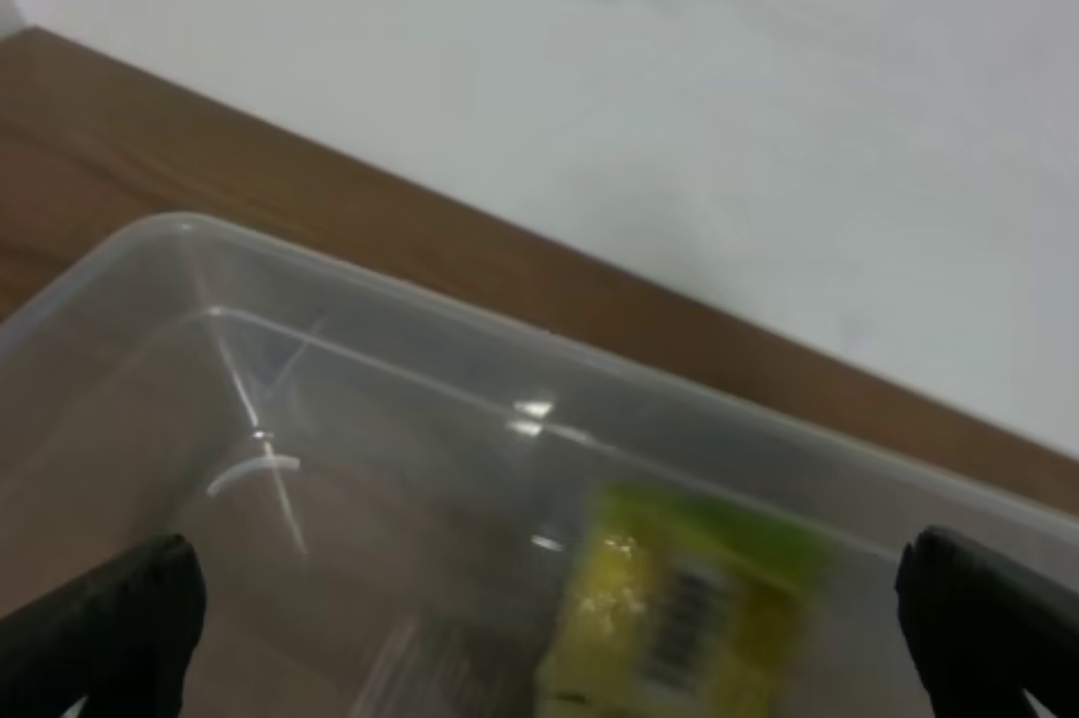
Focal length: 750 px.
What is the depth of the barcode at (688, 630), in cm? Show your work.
True size ~ 1.5 cm
Endpoints: (655, 619), (714, 639)
Size in the image = sqrt((714 - 655)**2 + (639 - 619)**2) = 62 px
Distance = focal length * true size / size in the image = 750 * 1.5 / 62 = 18.1 cm
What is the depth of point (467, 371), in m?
0.214
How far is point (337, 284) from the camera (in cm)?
21.4
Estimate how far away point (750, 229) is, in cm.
30.0
